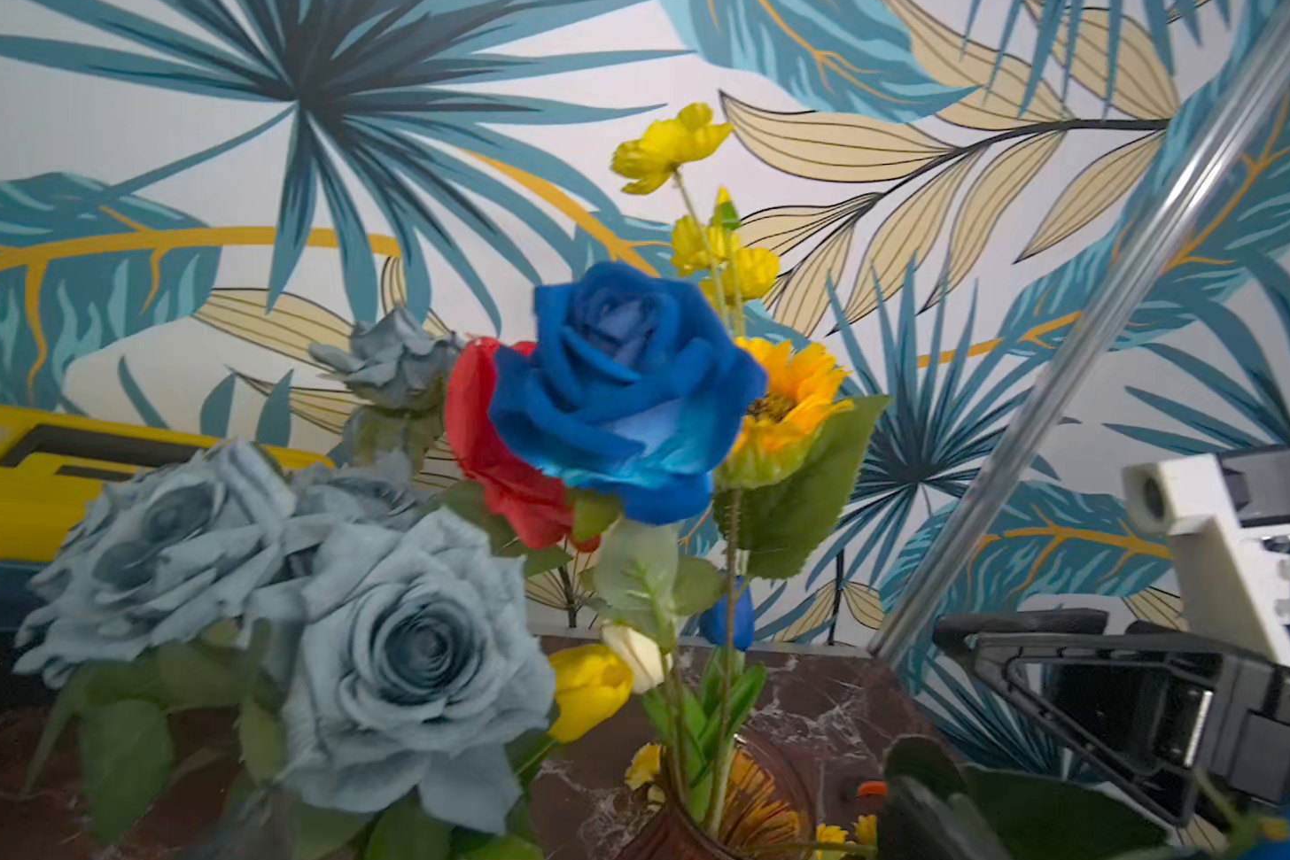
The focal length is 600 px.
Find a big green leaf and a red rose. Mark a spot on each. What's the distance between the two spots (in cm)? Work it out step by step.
Big green leaf: at (788, 515), depth ~ 26.0 cm
Red rose: at (528, 497), depth ~ 23.0 cm
Difference in the image plane ~ 11.1 cm
Depth difference = 26.0 - 23.0 = 3.0 cm
Straight-line distance = sqrt(difference in the image plane**2 + depth difference**2) = sqrt(11.1**2 + 3.0**2) = 11.5 cm
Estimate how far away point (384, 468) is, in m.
0.309
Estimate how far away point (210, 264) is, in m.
0.502
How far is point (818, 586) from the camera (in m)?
0.879
